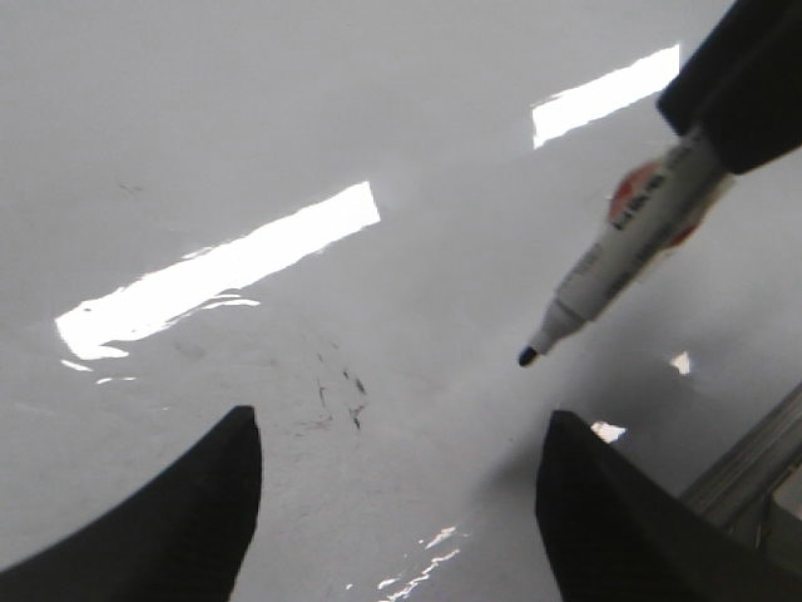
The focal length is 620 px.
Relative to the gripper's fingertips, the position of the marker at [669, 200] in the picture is higher.
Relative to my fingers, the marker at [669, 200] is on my right.
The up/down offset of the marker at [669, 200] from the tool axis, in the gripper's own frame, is 0.03 m up.
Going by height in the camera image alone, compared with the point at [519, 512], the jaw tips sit higher.
